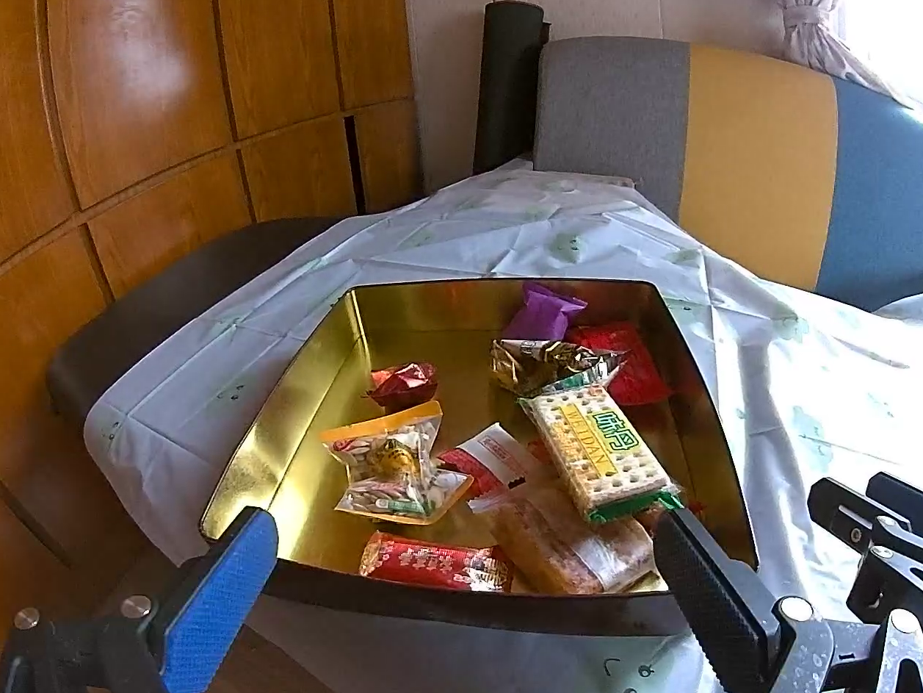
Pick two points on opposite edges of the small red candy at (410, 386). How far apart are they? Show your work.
Actual span ≈ 5.2 cm
Endpoints: (366, 395), (437, 381)
Span in pixels = √((437 - 366)² + (395 - 381)²) = 72 px
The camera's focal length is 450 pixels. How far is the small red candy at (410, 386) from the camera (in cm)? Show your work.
Distance from the camera = focal length × actual span / span in pixels = 450 × 5.2 / 72 = 32.5 cm
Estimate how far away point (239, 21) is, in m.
0.649
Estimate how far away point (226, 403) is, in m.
0.358
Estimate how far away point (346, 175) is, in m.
1.137
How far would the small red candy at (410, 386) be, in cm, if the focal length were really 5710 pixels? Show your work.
Distance from the camera = focal length × actual span / span in pixels = 5710 × 5.2 / 72 = 412.4 cm
